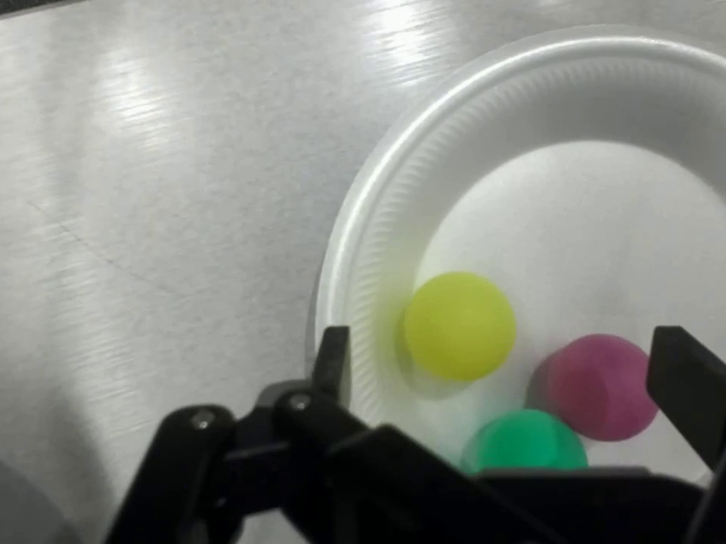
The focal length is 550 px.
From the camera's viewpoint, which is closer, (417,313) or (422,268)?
(417,313)

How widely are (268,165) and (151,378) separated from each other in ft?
0.300

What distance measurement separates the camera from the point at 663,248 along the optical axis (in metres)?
0.220

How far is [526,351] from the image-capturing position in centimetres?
21.7

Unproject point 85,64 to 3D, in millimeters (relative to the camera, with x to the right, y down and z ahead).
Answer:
(-102, -76, 209)

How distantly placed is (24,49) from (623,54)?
0.218 m

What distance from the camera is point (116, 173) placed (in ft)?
0.690

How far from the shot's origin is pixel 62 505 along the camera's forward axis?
8.28 inches

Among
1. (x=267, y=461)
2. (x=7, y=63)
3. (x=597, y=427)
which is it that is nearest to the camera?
(x=267, y=461)

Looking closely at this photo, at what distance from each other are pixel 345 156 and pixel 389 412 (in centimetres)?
9.9

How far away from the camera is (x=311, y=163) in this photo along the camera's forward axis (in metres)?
0.215

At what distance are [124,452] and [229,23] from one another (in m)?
0.166

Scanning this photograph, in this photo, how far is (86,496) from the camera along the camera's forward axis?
8.30 inches

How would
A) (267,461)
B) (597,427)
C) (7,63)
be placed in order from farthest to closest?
1. (7,63)
2. (597,427)
3. (267,461)

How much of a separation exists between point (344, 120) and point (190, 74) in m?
0.059

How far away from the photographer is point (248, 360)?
214 mm

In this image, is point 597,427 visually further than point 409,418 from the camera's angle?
No

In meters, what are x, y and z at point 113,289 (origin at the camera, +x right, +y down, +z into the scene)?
(-0.092, 0.006, 0.211)

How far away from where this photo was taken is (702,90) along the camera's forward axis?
0.669 feet

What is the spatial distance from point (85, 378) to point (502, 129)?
0.182 m

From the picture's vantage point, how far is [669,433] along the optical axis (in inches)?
8.65

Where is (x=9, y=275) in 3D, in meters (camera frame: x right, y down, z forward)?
(-0.128, 0.001, 0.208)
